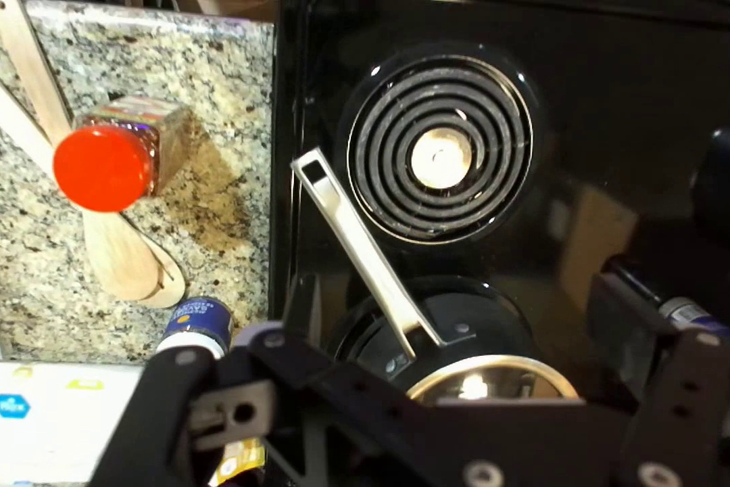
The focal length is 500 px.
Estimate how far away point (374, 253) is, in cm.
34.7
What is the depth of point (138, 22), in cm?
41.9
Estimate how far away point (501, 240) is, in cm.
48.5
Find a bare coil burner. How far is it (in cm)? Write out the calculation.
Position in the image: (441, 156)
Opposite edges: (389, 233), (489, 66)
Span in the image = sqrt((489 - 389)^2 + (233 - 66)^2) = 195 px
True span ≈ 16.3 cm
Depth = focal length * true span / span in the image = 500 * 16.3 / 195 = 41.8 cm
